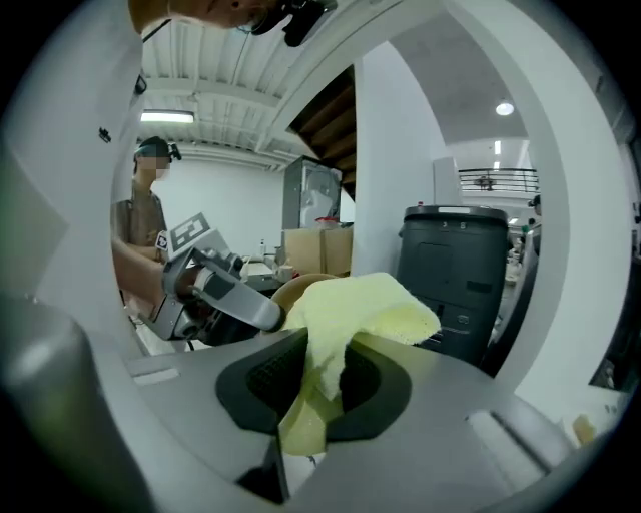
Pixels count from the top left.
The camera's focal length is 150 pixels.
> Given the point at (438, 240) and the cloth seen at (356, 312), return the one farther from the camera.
The point at (438, 240)
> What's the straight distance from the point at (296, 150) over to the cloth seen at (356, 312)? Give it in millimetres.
3141 millimetres
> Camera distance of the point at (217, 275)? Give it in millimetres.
126 millimetres
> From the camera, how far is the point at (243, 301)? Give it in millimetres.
116 millimetres
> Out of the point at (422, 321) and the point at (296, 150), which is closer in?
The point at (422, 321)
